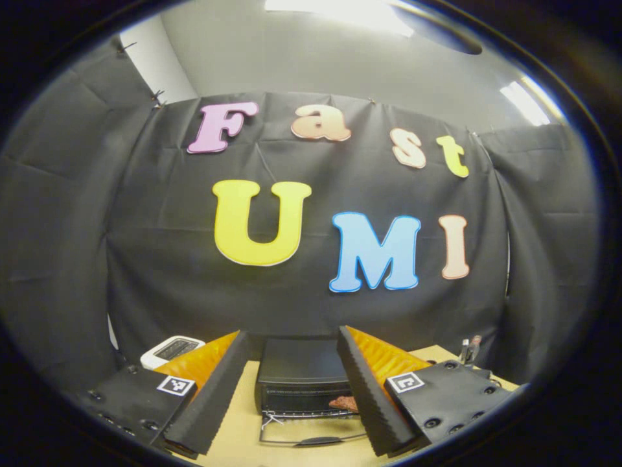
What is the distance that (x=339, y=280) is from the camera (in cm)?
69.9

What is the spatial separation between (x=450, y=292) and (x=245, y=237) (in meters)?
0.908

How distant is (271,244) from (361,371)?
0.626 meters

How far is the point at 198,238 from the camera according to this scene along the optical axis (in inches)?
25.57

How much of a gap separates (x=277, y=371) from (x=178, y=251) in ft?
1.831

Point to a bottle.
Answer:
(472,347)

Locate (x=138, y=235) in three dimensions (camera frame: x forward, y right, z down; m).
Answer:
(0.599, -0.662, 0.005)

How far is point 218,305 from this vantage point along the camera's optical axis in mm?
636

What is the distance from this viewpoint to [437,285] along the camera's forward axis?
73.9 centimetres

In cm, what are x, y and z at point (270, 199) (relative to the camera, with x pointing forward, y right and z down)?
(72.6, -14.4, -14.0)

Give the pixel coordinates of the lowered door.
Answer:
[313,438]

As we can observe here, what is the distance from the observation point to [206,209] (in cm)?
67.6

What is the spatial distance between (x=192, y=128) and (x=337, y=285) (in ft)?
3.322

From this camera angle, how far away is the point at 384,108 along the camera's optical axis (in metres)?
0.875

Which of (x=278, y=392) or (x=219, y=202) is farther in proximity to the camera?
(x=219, y=202)

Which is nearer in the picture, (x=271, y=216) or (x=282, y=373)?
(x=282, y=373)

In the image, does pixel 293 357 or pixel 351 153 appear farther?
pixel 351 153

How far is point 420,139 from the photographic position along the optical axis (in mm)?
873

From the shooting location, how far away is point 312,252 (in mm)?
703

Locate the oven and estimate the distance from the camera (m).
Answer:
(300,370), 0.387 m

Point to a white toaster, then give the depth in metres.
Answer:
(172,349), 0.413 metres
